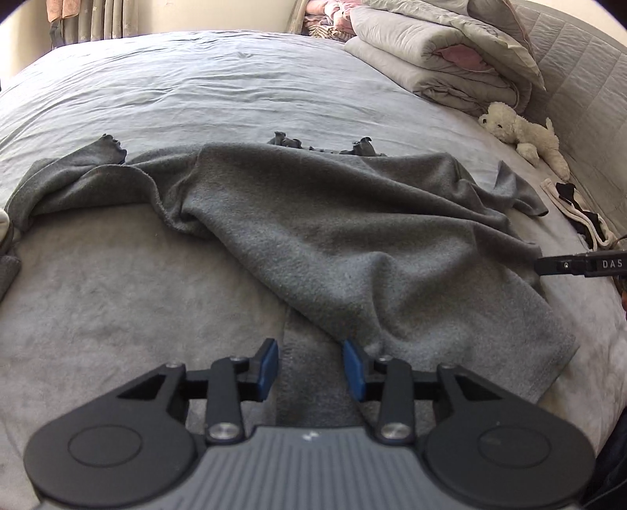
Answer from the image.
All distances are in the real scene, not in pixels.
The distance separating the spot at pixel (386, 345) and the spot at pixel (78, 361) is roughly 18.7 cm.
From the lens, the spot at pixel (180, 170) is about 21.1 cm away.
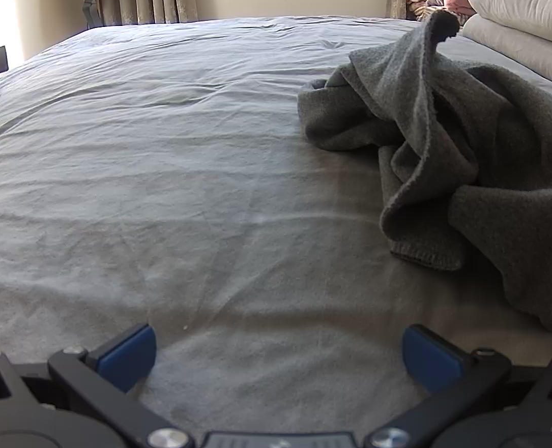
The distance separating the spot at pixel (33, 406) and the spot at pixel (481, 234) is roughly 15.9 cm.
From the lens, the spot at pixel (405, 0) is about 187.3 cm away.
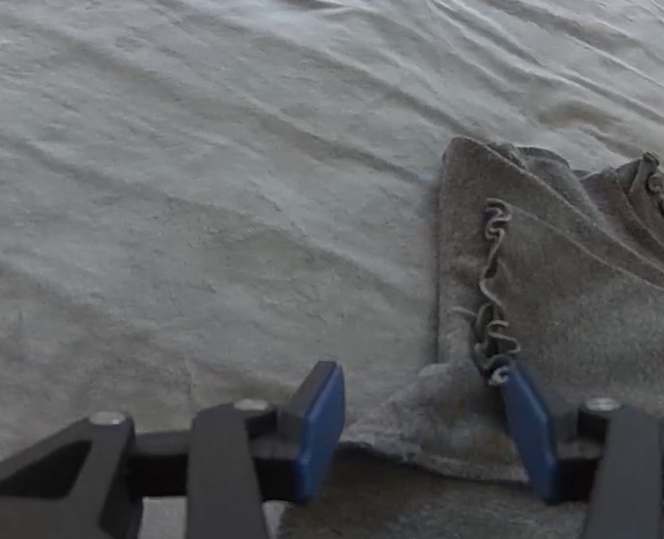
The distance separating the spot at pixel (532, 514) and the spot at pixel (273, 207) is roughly 14.2 cm.
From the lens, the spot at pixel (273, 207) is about 24.8 cm away.
